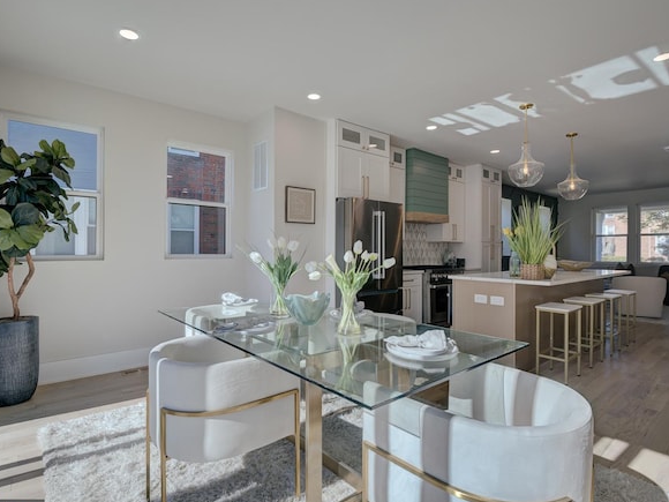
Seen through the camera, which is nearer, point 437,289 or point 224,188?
point 224,188

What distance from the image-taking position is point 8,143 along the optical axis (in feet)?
10.5

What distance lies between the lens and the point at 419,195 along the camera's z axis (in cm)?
580

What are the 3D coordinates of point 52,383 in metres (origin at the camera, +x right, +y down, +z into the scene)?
(-2.47, 1.16, 3.27)

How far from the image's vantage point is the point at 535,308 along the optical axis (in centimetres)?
380

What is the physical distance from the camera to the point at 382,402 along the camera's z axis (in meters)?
1.07

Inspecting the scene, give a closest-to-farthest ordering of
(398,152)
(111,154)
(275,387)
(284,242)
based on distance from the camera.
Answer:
(275,387) < (284,242) < (111,154) < (398,152)

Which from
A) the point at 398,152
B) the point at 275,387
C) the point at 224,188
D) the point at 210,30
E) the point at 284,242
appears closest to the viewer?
the point at 275,387

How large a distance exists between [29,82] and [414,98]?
351 cm

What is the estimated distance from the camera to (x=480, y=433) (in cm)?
108

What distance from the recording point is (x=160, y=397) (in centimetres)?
159

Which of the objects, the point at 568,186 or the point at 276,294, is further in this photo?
the point at 568,186

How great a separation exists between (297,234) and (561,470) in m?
3.53

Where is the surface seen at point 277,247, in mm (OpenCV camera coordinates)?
(-339, -21, 2237)

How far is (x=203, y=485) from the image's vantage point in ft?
6.08

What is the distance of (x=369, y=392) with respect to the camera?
112 centimetres

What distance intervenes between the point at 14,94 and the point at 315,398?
11.9 feet

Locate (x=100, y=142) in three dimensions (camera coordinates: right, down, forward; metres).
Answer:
(-2.25, -1.05, 3.61)

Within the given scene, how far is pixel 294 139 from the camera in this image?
428cm

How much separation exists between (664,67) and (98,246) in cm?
519

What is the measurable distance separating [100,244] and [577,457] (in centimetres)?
390

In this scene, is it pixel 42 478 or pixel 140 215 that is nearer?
pixel 42 478

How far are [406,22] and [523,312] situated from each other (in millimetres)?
2794
